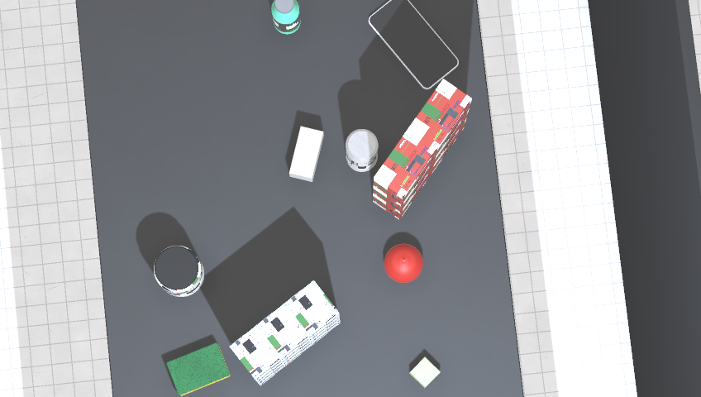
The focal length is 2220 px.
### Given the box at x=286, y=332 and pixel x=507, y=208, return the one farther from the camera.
pixel x=507, y=208

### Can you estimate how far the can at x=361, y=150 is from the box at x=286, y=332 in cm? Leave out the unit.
34

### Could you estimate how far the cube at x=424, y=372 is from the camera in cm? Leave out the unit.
366

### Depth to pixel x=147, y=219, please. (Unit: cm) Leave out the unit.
374

